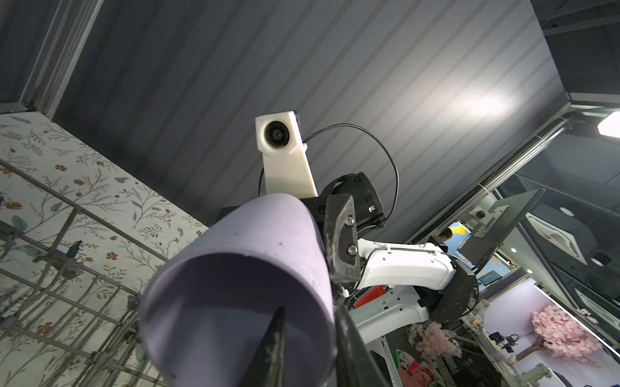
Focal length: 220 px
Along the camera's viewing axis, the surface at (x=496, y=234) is 566 millimeters out.
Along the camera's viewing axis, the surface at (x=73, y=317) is 308 millimeters out.
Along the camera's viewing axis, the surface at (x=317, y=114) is 569 millimeters out.
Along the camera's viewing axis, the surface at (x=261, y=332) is 119 millimeters out.
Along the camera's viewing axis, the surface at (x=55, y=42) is 456 millimeters out.
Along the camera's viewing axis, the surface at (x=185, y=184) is 622 millimeters out.
